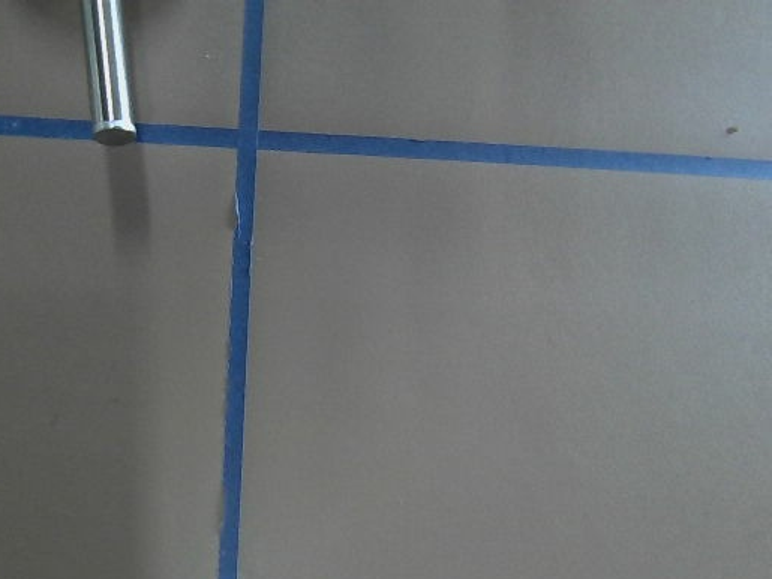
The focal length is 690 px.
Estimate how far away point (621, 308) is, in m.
0.37
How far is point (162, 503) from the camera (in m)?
0.36
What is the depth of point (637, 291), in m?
0.37
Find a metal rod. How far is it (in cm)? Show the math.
Pixel: (114, 128)
Edges: (89, 73), (127, 70)
Apparent size = √((127 − 89)² + (73 − 70)²) = 38 px
Physical size ≈ 1.6 cm
Distance = focal length × physical size ÷ apparent size = 690 × 1.6 ÷ 38 = 29.1 cm
